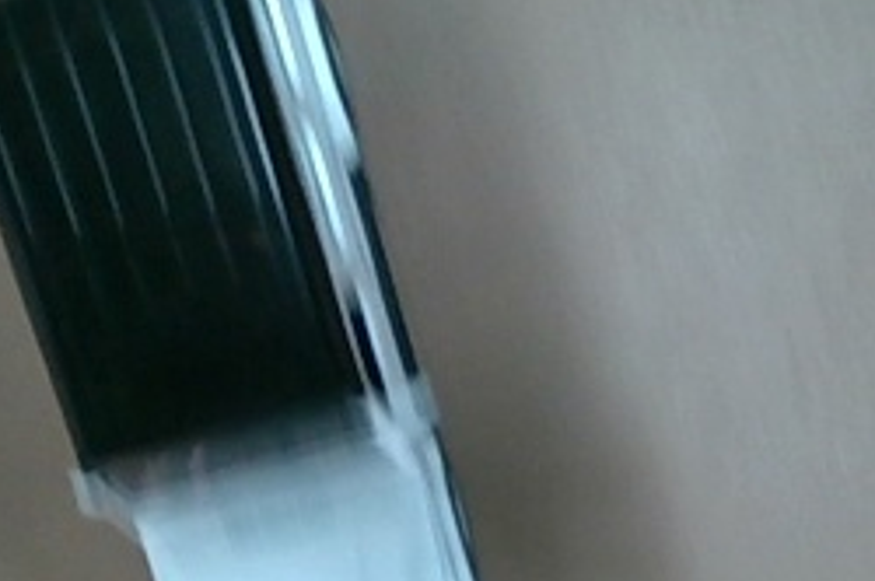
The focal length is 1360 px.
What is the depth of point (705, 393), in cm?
24.2
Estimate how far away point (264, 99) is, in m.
0.178
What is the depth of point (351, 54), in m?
0.231
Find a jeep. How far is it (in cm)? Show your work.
Pixel: (222, 316)
Opposite edges: (39, 349), (380, 243)
Size in pixels = √((380 - 39)² + (349 - 243)²) = 357 px
Physical size ≈ 4.9 cm
Distance from the camera = focal length · physical size / size in pixels = 1360 · 4.9 / 357 = 18.7 cm
